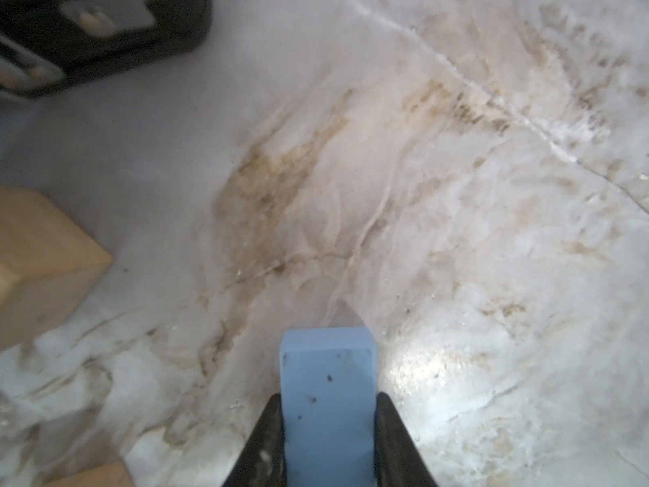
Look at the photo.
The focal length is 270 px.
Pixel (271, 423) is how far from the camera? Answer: It's 77 mm away.
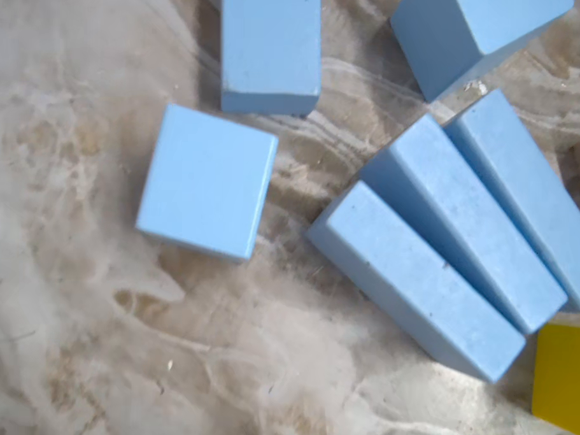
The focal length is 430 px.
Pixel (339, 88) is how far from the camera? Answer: It's 146 mm away.
